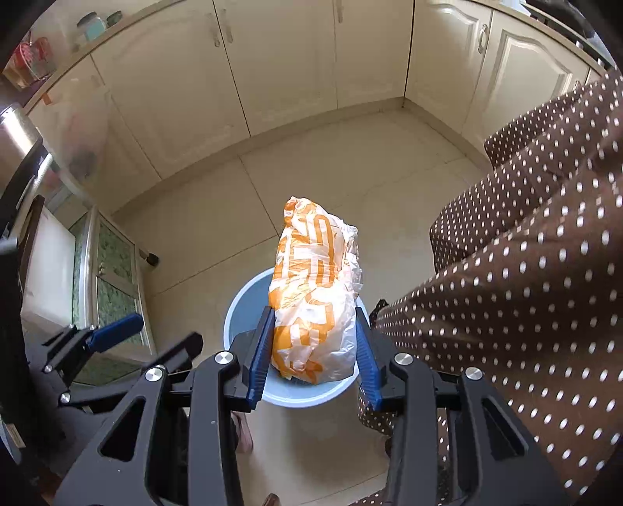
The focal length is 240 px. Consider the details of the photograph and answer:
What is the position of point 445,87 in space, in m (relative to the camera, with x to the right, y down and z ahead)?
(0.617, -0.759, 0.771)

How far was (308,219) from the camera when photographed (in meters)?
0.14

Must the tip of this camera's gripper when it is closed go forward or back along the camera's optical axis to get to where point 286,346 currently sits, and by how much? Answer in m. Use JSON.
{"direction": "back", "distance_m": 0.026}

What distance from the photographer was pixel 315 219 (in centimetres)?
14.1

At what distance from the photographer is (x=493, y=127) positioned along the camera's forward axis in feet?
2.20

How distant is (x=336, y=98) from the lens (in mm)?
931

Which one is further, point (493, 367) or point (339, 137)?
point (339, 137)

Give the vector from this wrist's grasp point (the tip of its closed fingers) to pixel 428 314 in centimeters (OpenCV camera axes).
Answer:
(9.3, 1.2, 4.2)

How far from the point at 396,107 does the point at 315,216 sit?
1337mm

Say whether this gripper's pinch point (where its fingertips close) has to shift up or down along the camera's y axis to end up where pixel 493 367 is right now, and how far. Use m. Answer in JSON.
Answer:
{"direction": "down", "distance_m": 0.033}

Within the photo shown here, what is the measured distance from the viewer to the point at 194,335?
13.8cm

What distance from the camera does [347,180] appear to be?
859mm

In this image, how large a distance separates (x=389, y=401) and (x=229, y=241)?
2.557ft

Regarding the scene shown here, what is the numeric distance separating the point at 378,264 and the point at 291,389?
435mm

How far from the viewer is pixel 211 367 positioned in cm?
6.8

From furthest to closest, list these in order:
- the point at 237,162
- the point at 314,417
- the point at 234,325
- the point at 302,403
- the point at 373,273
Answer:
the point at 237,162
the point at 373,273
the point at 314,417
the point at 234,325
the point at 302,403

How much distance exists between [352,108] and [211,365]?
123.1cm

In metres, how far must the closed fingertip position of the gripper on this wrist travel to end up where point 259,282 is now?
0.31

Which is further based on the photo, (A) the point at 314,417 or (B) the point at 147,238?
(B) the point at 147,238

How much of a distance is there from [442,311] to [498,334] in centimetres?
5.4

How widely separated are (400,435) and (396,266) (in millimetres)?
686

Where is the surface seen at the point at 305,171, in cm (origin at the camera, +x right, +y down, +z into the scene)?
(-1.9, -31.8, 89.9)

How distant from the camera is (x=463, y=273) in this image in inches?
5.10

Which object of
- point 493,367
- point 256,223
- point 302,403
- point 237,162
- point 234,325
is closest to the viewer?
point 493,367

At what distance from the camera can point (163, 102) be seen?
1.977ft

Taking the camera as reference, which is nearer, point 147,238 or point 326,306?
point 326,306

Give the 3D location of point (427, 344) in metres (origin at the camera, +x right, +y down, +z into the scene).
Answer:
(0.094, 0.073, 0.168)
